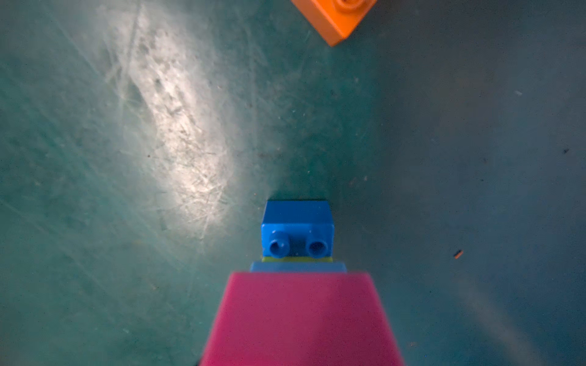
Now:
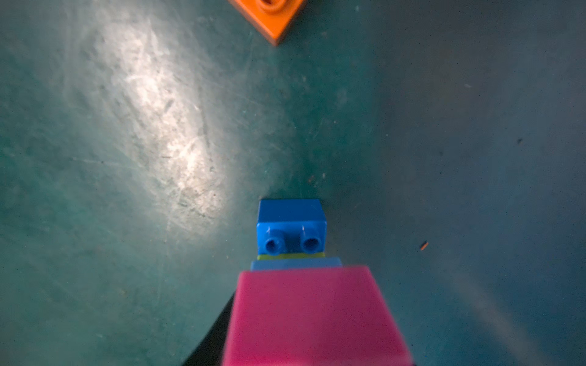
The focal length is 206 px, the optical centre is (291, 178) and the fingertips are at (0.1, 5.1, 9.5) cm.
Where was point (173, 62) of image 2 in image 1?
[229, 59]
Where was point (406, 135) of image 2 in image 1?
[451, 140]
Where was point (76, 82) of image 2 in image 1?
[132, 75]
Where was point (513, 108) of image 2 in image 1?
[562, 117]
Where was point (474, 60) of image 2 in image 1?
[527, 67]
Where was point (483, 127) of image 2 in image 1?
[530, 135]
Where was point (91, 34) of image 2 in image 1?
[153, 28]
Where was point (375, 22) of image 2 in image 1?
[431, 25]
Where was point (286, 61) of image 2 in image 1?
[340, 61]
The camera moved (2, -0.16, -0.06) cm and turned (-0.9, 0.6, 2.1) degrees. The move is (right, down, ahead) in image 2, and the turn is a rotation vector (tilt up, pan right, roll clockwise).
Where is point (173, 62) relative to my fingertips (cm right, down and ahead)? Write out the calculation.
Match in image 1: (229, 59)
Lens distortion: small
Corrected for the turn = (229, 59) rotated by (0.9, -0.6, -2.1) degrees = (222, 57)
Shift in x = 222 - 173 = 49 px
Pixels from centre = 222 - 291 = -69 px
Depth = (focal length * move right - pixels from centre * move ahead) / shift = (206 * 2 - (-69) * (-0.06)) / 49 = (412 - 4.14) / 49 = 407.86 / 49 = 8.3 cm
Right of the camera: about -4.8 cm
Down from the camera: about -4.4 cm
From the fingertips = (right, down, depth) - fingertips = (-4.8, -4.4, 8.3) - (0.1, 5.1, 9.5) = (-4.9, -9.5, -1.2) cm
Would the fingertips close on that exact spot? no
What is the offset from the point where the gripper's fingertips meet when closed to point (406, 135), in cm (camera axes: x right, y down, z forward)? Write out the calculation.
Match in image 1: (451, 140)
Lens distortion: small
Corrected for the turn = (451, 140) rotated by (0.9, -0.6, -2.1) degrees = (447, 131)
Shift in x = 447 - 406 = 41 px
Pixels from centre = 447 - 291 = 156 px
Depth = (focal length * move right - pixels from centre * move ahead) / shift = (206 * 2 - 156 * (-0.06)) / 41 = (412 - (-9.36)) / 41 = 421.36 / 41 = 10.3 cm
Right of the camera: about 5.8 cm
Down from the camera: about -2.0 cm
From the fingertips = (right, down, depth) - fingertips = (5.8, -2.0, 10.3) - (0.1, 5.1, 9.5) = (5.7, -7.1, 0.8) cm
Would the fingertips close on that exact spot? no
